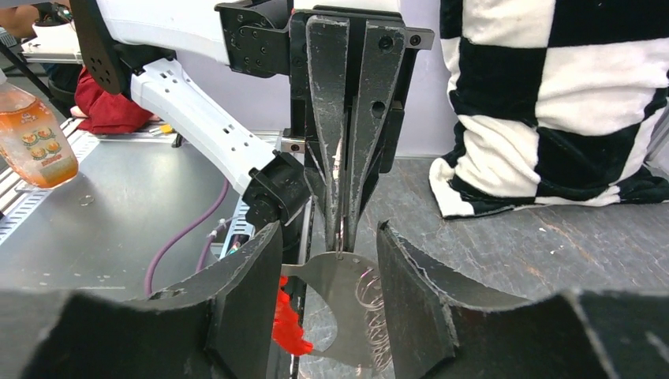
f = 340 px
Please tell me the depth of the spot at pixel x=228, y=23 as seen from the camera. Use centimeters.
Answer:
28.9cm
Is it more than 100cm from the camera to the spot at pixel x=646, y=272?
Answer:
no
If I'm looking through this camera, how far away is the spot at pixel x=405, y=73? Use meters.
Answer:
0.206m
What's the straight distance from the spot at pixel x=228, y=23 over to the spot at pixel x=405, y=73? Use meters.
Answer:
0.172m
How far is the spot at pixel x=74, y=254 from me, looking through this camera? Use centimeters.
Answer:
50.2cm
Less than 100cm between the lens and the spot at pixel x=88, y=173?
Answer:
yes
